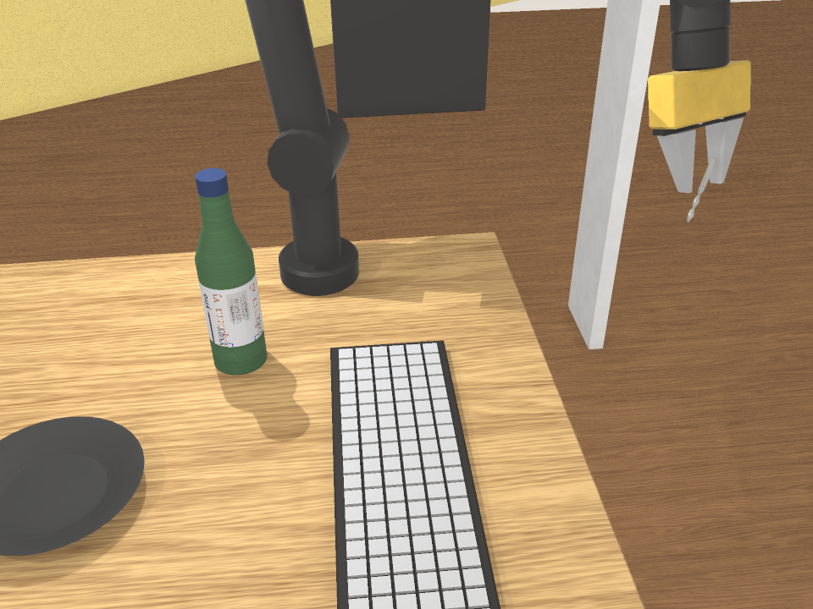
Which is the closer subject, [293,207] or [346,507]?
[346,507]

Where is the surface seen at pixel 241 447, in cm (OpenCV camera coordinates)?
(-16.5, 14.3, 81.5)

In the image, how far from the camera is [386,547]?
69.4 centimetres

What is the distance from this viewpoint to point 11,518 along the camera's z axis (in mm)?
740

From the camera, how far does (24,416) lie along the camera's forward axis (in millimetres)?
855

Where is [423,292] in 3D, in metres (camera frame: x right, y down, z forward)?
(0.021, -0.016, 1.036)

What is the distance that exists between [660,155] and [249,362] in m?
2.95

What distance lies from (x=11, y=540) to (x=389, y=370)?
1.298ft

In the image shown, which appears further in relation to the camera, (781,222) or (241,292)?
(781,222)

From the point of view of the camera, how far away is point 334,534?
2.382 feet

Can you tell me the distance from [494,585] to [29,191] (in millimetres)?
3104

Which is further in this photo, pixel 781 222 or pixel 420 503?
pixel 781 222

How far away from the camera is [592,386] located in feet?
7.43

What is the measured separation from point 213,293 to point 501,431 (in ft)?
1.08

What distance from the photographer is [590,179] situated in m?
2.26

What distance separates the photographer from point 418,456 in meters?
0.78

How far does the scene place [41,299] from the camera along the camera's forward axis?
3.378 ft
